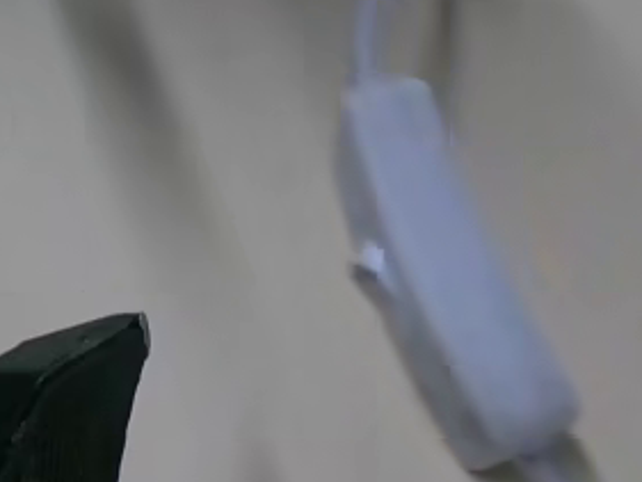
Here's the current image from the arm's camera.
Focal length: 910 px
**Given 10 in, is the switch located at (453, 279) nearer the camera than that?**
Yes.

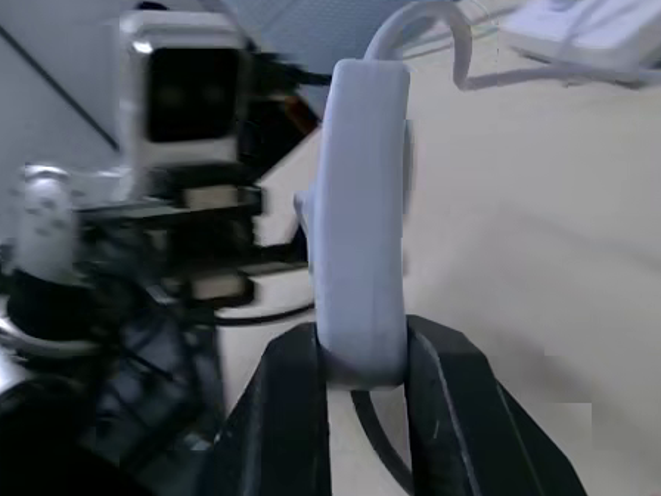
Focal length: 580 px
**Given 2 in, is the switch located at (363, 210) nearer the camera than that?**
No.

